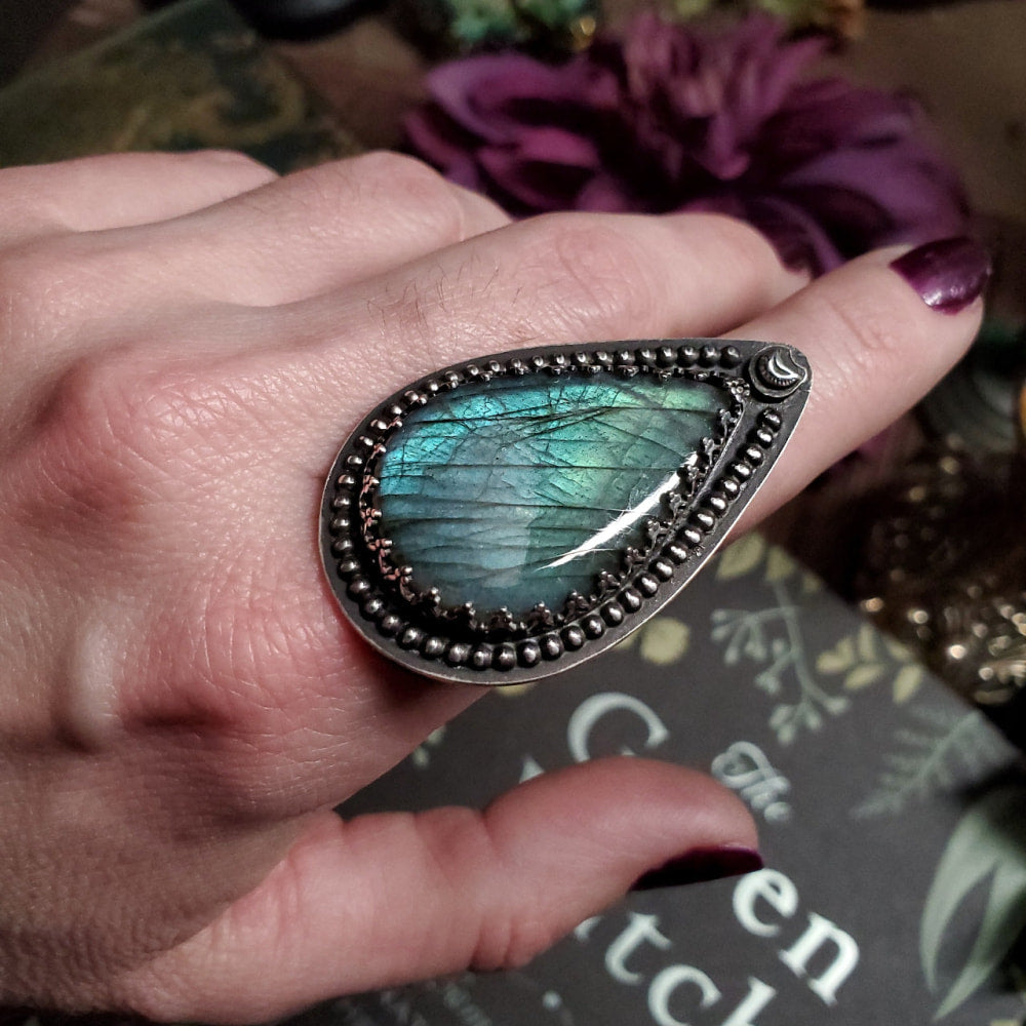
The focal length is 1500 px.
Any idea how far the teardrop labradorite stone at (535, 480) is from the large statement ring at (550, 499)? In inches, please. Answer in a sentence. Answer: The distance separating the teardrop labradorite stone at (535, 480) and the large statement ring at (550, 499) is roughly 0.1 inches.
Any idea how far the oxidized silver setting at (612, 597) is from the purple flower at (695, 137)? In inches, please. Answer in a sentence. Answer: The distance separating the oxidized silver setting at (612, 597) and the purple flower at (695, 137) is roughly 3.3 inches.
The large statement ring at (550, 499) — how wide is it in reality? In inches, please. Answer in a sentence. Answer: To fit around the large statement ring at (550, 499), the fingers should spread 1.2 inches.
